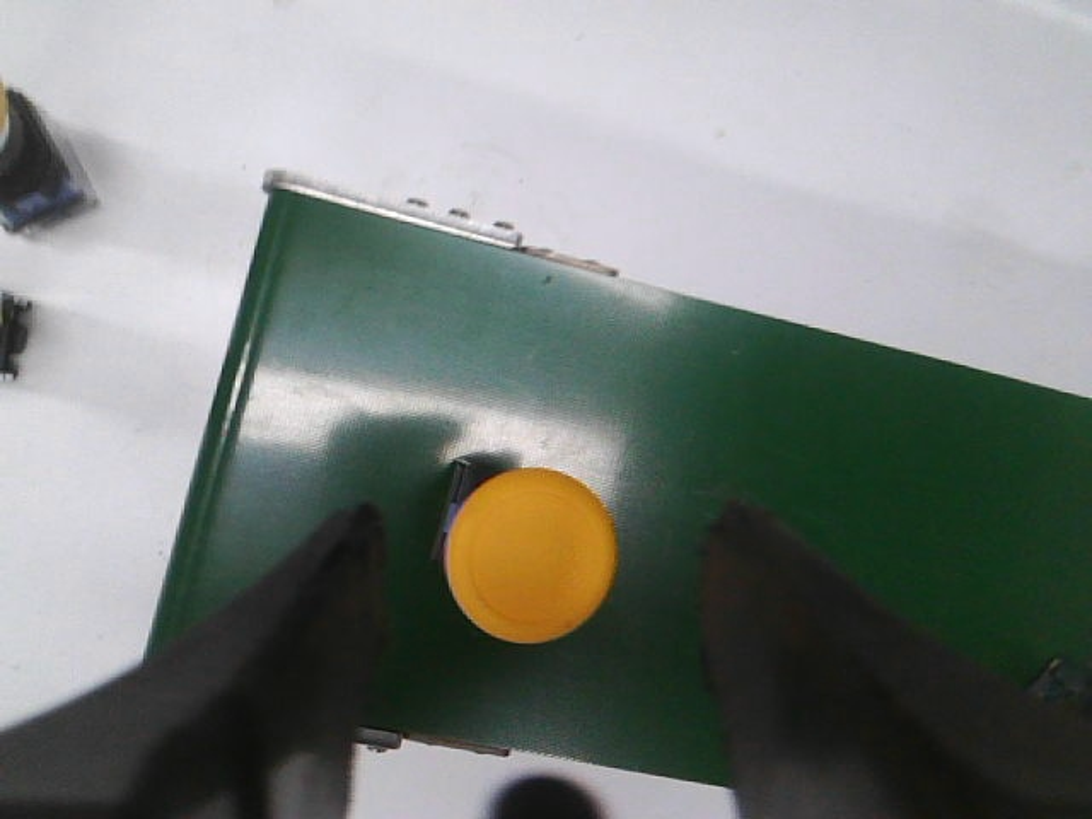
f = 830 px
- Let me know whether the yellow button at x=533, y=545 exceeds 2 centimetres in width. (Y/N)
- Y.
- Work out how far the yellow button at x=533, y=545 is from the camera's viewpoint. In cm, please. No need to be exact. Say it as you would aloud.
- Eighteen centimetres.
